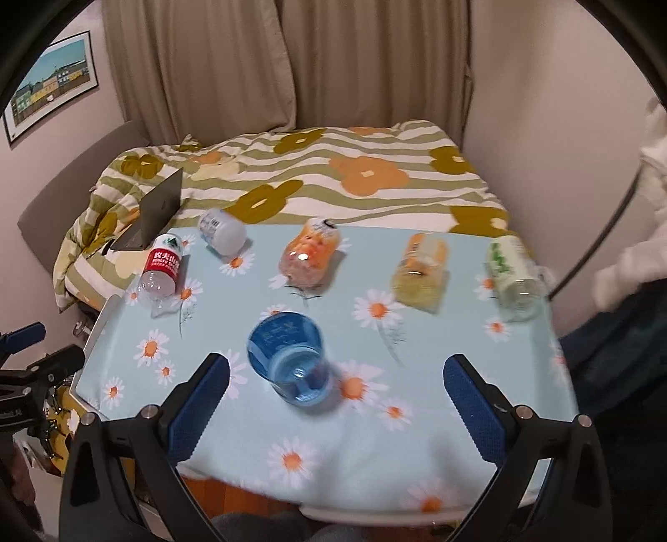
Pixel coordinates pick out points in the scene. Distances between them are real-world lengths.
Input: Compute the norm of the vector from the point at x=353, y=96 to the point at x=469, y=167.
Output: They're about 0.820 meters apart.
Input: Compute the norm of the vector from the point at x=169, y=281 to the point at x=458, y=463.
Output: They're about 0.441 meters apart.
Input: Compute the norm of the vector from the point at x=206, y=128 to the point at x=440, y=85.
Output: They're about 1.502 meters apart.
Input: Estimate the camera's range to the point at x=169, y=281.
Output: About 0.328 meters.
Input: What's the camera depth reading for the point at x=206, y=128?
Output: 1.339 meters.
